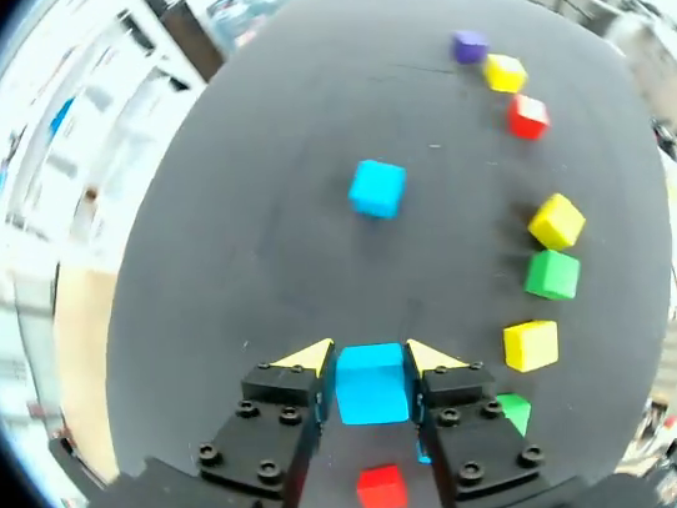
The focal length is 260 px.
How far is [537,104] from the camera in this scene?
0.524 ft

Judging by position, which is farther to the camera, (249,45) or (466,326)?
(249,45)

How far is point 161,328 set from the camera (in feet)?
0.749

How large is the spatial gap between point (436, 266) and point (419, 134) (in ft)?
0.391

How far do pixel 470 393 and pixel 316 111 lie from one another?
0.859 ft

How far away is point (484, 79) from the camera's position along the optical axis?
20.8 centimetres

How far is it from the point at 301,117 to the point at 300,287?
0.547ft

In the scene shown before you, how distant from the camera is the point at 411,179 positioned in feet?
0.662

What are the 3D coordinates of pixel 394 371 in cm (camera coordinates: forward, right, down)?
(9.7, 2.1, 4.8)

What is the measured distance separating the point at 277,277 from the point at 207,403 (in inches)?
5.85

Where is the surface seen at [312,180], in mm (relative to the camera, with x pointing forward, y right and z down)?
(220, -23, -63)

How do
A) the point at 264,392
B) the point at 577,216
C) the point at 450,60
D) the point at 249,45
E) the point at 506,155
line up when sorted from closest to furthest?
the point at 264,392, the point at 577,216, the point at 506,155, the point at 450,60, the point at 249,45

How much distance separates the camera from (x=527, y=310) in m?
0.161

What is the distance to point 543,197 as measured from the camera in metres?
0.173

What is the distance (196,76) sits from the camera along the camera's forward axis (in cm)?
110.0

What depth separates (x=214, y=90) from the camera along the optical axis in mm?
287

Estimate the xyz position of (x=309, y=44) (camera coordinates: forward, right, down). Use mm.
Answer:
(270, -49, -280)

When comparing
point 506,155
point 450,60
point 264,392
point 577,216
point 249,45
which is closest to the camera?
point 264,392

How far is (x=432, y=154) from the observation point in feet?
0.664

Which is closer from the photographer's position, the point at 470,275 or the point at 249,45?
the point at 470,275

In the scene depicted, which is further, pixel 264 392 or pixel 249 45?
pixel 249 45

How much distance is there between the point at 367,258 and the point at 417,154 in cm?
10.0

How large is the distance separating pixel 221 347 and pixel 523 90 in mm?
408
